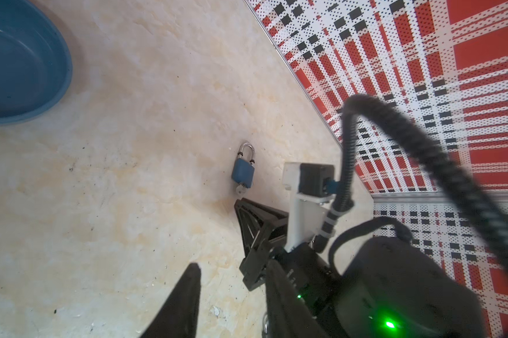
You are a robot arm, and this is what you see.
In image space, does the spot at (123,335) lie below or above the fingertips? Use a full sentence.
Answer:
In the 2D image, the spot at (123,335) is below the fingertips.
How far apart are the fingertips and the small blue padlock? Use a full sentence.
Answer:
The Euclidean distance from the gripper fingertips to the small blue padlock is 27.3 cm.
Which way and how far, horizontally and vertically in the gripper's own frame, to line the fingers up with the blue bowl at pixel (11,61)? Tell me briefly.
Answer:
It's 20.7 cm left and 8.4 cm up.
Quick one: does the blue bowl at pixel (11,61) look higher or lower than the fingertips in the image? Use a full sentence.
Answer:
In the image, the blue bowl at pixel (11,61) appears higher than the fingertips.
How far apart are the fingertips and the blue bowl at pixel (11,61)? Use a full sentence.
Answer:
The Euclidean distance from the gripper fingertips to the blue bowl is 26.8 cm.
